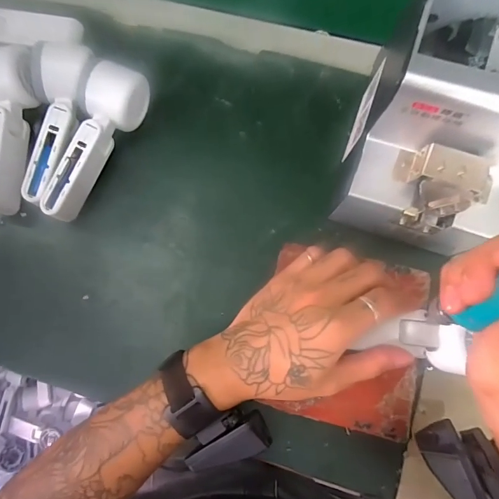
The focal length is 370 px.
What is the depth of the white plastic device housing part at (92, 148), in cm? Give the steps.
Edge pixels: (127, 67), (67, 222)
True size ≈ 17.1 cm
Size in the image = √((127 − 67)² + (222 − 67)²) = 166 px
Depth = focal length × true size / size in the image = 370 × 17.1 / 166 = 38.1 cm
